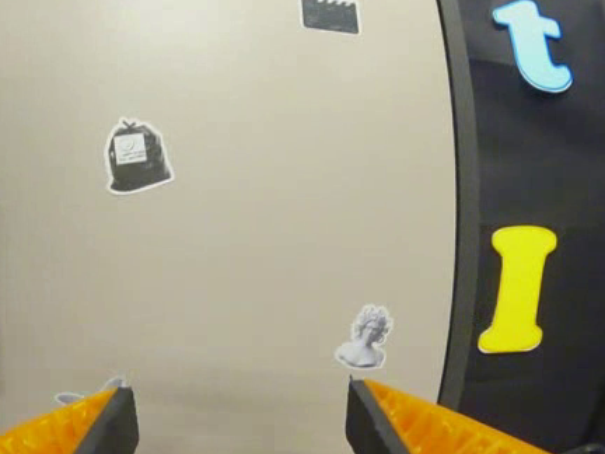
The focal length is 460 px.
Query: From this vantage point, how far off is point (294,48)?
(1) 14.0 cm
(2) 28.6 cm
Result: (2) 28.6 cm
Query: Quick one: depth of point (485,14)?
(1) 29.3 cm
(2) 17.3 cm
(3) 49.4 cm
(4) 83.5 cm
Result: (4) 83.5 cm
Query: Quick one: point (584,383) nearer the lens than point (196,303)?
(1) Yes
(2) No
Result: (2) No
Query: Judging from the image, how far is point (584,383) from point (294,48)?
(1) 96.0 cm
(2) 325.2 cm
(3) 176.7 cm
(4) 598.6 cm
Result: (1) 96.0 cm
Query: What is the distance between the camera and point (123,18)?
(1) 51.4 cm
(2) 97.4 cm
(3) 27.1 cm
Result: (3) 27.1 cm
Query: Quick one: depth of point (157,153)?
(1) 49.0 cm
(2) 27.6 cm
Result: (2) 27.6 cm
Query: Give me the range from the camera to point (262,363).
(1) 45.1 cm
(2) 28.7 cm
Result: (2) 28.7 cm
